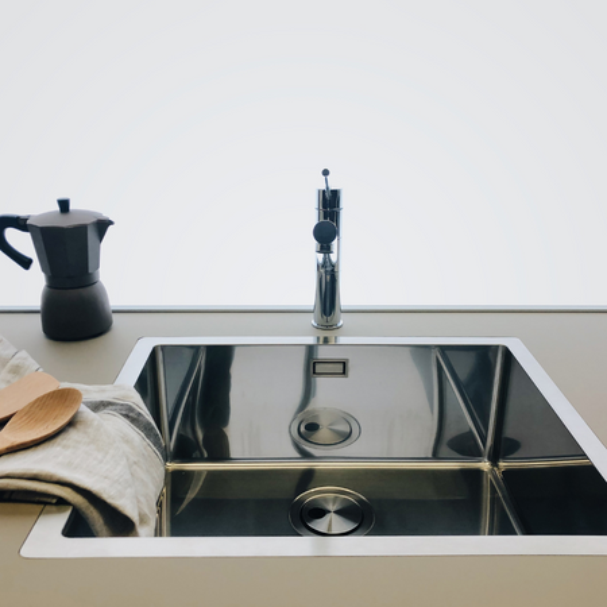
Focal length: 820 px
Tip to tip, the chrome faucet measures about 0.25 meters.
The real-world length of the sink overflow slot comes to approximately 0.06 meters.
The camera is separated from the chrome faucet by 1.28 meters.
